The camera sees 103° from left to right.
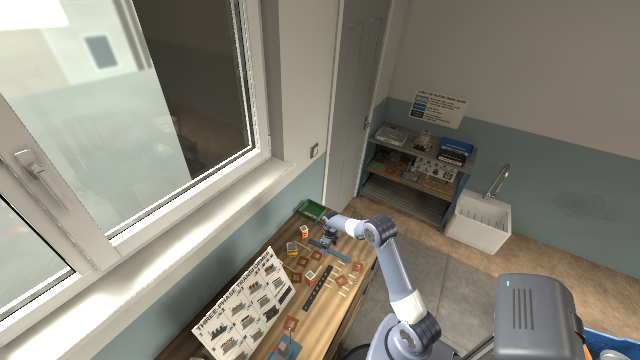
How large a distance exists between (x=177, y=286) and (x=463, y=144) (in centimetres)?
264.1

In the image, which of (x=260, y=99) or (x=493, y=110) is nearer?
(x=260, y=99)

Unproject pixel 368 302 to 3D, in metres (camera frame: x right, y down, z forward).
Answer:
(0.401, 1.013, 2.108)

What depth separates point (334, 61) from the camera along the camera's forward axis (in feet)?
4.753

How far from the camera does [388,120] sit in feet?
9.499

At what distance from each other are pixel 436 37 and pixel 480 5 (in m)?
0.360

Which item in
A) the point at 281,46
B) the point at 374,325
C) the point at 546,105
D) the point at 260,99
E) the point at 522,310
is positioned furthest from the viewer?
the point at 546,105

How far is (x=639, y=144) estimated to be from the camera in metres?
1.955

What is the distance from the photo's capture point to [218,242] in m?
1.150

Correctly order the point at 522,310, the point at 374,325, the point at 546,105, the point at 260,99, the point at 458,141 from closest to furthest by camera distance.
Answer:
the point at 522,310, the point at 260,99, the point at 374,325, the point at 546,105, the point at 458,141

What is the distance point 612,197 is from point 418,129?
5.641 feet

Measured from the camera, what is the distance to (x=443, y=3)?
2.116 meters

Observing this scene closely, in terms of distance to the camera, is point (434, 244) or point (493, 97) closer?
point (493, 97)

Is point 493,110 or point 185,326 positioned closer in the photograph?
point 185,326

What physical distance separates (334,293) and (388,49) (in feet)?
6.628

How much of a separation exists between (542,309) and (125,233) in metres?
1.096

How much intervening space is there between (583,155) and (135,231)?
3.164 meters

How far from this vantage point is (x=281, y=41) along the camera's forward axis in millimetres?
1029

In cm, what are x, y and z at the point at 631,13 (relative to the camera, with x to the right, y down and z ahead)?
(202.8, -108.4, 165.9)

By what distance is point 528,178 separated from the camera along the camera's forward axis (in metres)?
2.469

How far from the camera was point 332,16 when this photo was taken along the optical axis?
128.2cm

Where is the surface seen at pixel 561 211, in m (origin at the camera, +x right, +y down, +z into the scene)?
(2.342, 0.306, 2.471)

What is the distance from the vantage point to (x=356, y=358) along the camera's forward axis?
157.4cm
